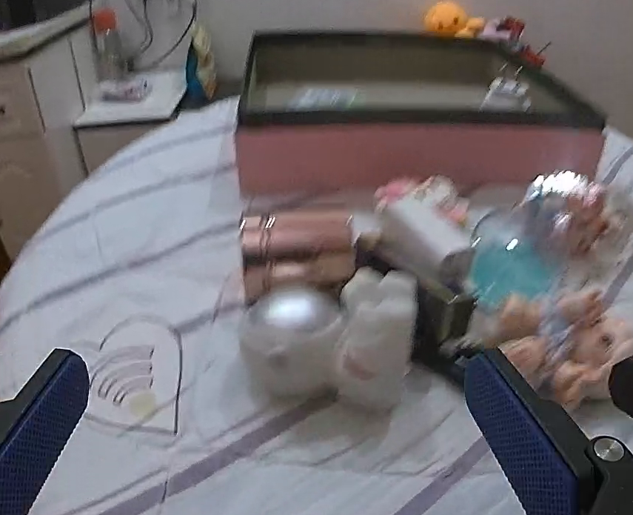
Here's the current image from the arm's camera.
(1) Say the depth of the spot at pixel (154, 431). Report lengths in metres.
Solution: 0.156 metres
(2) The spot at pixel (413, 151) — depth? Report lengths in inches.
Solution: 11.0 inches
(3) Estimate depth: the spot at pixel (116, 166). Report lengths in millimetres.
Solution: 314 millimetres
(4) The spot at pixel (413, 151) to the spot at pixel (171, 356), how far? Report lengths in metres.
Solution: 0.190 metres
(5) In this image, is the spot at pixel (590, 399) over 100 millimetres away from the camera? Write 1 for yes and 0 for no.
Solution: 1
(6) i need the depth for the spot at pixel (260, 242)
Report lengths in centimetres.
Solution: 19.3 centimetres
